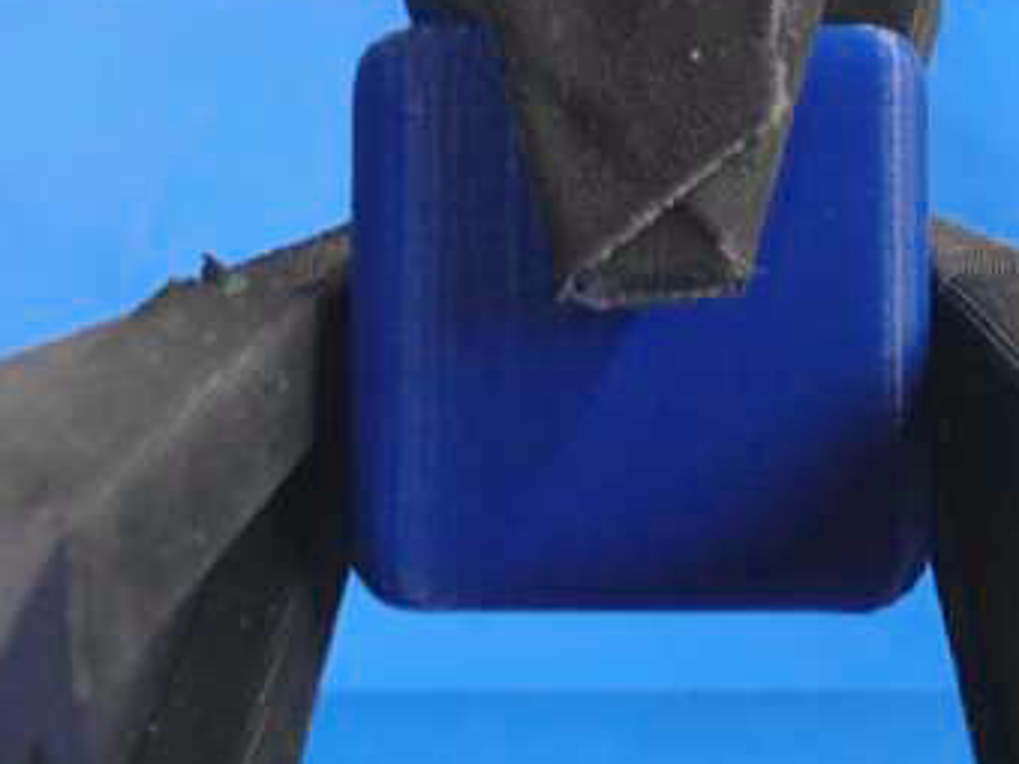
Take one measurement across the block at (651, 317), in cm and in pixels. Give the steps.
True size ≈ 4.1 cm
Endpoints: (353, 317), (927, 317)
Size in the image = 927 − 353 = 574 px
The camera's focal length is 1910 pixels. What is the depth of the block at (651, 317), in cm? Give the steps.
Depth = focal length × true size / size in the image = 1910 × 4.1 / 574 = 13.6 cm
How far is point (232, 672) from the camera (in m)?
0.131
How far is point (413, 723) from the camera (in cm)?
42.9
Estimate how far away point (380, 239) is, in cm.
13.6
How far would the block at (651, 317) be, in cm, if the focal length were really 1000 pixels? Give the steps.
Depth = focal length × true size / size in the image = 1000 × 4.1 / 574 = 7.1 cm
